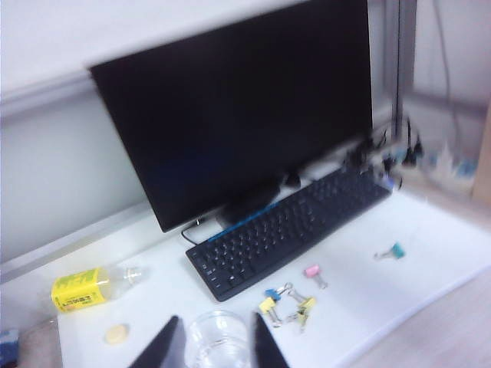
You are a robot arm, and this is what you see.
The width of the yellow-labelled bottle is 64 mm.
